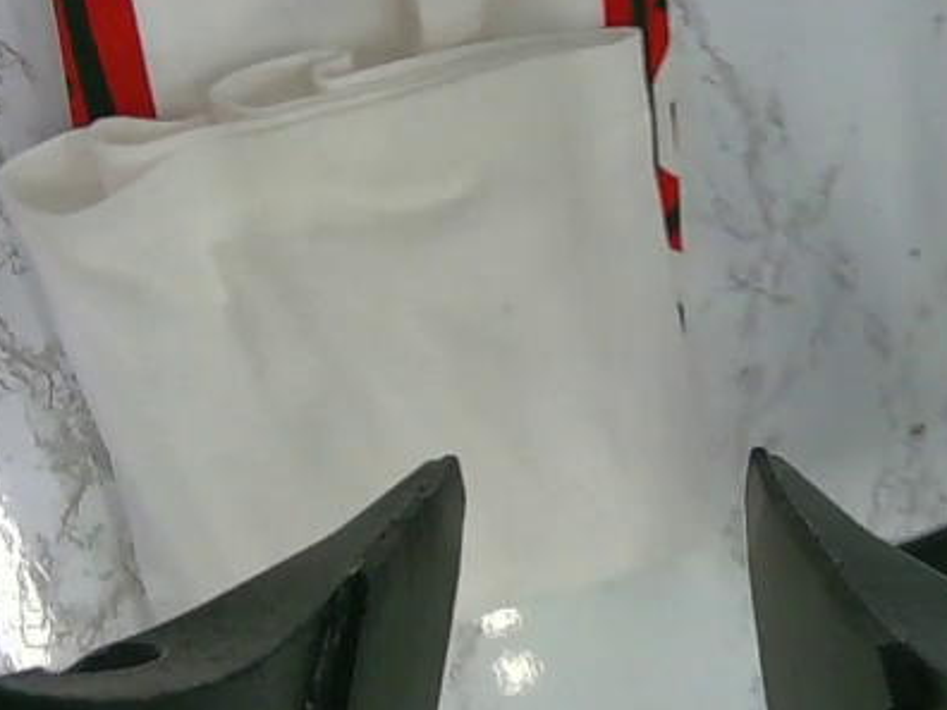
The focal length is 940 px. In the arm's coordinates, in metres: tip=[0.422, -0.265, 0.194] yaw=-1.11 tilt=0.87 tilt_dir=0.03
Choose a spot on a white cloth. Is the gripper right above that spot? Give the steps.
White cloth: pixel (343, 278)
Spot straight below the gripper: (364, 361)
Gap right in the image ≈ -0.005 m
Gap up in the image ≈ 0.027 m
Image right, in the arm's axes = (cos(yaw), sin(yaw)) = (cos(-1.11), sin(-1.11)) = (0.445, -0.896)
Image up, in the arm's axes = (-sin(yaw), cos(yaw)) = (0.896, 0.445)
Move = gap right × image right + gap up × image up = -0.005 × (0.445, -0.896) + 0.027 × (0.896, 0.445) = (0.022, 0.016) m
Target = tip + move = (0.422, -0.265) + (0.022, 0.016) = (0.444, -0.249) m
Length of the move = √(0.022² + 0.016²) = 0.027 m
Lined up (within 0.02 m)? 0.027 ≥ 0.02, so no
